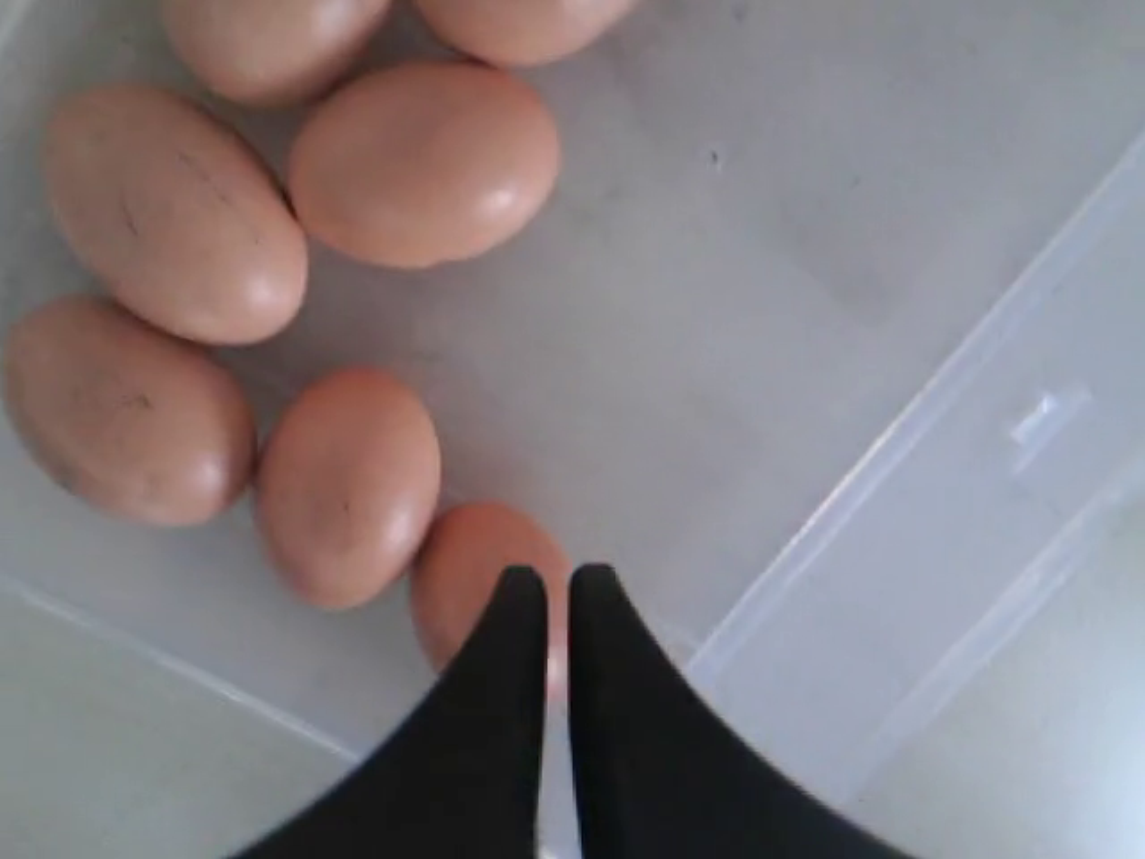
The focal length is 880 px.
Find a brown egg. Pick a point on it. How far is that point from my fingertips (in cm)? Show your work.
Where the fingertips would meet: at (565, 626), depth ≈ 12.0 cm
Brown egg: at (432, 160), depth ≈ 17.6 cm
Ahead = object depth − fingertip depth = 17.6 − 12.0 = 5.6 cm
Right of the fingertips ≈ -2.7 cm
Down from the fingertips ≈ -7.8 cm
Total distance = √(ahead² + right² + down²) = √(5.6² + (-2.7)² + (-7.8)²) = 10.0 cm
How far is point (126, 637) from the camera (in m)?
0.249
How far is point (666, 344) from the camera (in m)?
0.247
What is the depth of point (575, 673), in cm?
10.2
